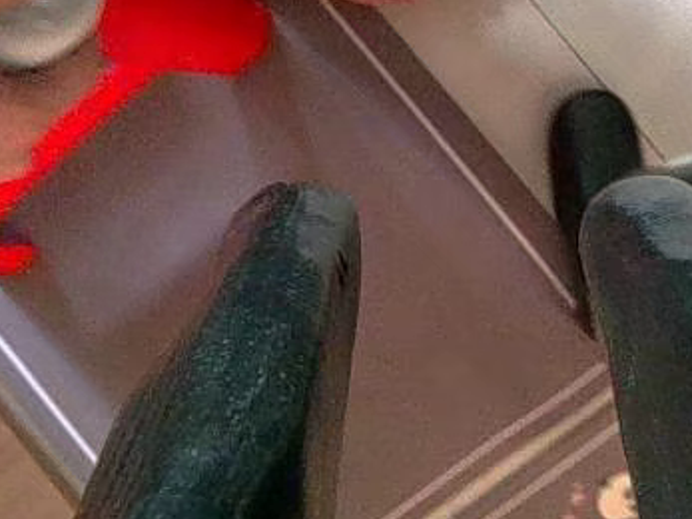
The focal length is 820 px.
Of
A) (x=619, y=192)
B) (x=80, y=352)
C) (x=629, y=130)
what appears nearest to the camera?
(x=619, y=192)

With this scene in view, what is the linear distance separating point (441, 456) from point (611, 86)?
0.32 m

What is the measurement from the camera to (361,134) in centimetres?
66.5

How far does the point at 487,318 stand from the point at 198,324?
59.7cm

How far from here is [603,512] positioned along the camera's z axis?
0.64m

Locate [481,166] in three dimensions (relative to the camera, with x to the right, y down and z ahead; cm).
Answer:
(11.1, -7.5, 65.2)

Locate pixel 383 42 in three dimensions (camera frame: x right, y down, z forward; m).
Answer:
(0.031, -0.178, 0.656)

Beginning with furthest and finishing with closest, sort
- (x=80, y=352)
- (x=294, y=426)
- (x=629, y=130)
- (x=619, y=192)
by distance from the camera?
(x=80, y=352), (x=629, y=130), (x=619, y=192), (x=294, y=426)

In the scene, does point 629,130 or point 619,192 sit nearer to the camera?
point 619,192

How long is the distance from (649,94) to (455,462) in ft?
1.08

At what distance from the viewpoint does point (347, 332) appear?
8.2cm

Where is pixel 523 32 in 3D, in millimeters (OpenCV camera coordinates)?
(136, -173, 602)

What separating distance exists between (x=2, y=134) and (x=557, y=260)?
0.46 meters

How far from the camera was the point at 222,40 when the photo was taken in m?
0.61

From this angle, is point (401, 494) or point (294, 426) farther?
point (401, 494)

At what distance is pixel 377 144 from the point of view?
66.3 centimetres

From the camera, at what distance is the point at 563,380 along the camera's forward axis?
63.5 centimetres

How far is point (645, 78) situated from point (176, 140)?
387mm

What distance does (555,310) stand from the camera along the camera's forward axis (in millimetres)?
638

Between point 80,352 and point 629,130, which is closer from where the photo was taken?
point 629,130

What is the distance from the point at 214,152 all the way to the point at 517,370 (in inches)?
12.11

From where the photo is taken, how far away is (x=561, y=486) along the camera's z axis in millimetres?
643

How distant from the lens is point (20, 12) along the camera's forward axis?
0.28 m
